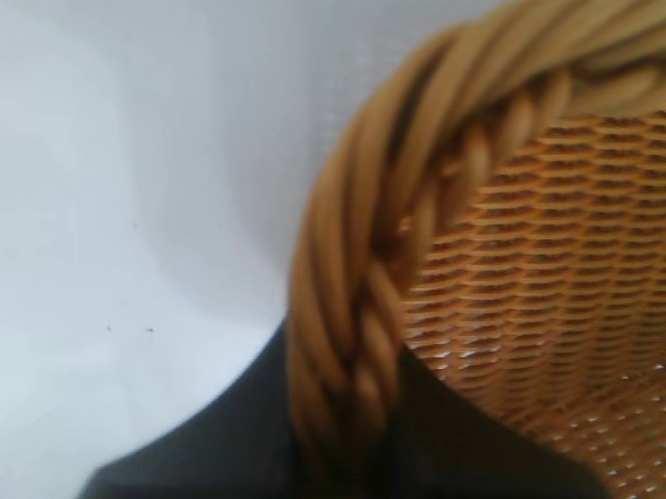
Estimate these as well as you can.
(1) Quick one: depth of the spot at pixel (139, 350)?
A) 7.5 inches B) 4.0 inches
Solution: A
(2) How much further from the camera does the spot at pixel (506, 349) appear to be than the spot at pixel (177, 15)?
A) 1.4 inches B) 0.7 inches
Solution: A
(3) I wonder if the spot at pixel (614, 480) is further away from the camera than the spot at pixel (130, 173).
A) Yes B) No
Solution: A
